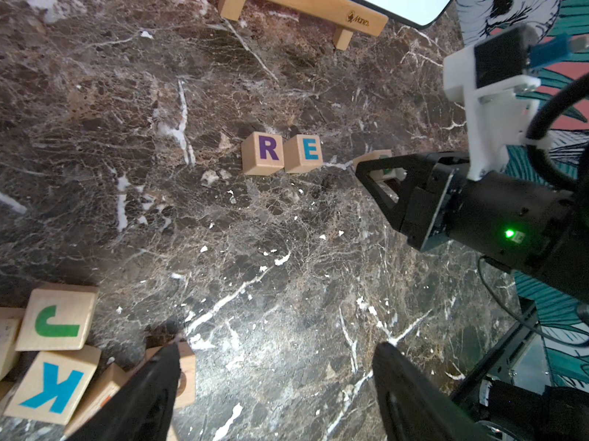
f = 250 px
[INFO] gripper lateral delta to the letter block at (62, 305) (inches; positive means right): -4.7
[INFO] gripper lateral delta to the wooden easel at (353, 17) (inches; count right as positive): 3.4
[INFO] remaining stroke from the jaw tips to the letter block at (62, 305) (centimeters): 4.0
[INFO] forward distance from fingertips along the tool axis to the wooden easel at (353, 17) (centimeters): 26.5
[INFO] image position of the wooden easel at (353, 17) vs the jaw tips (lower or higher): higher
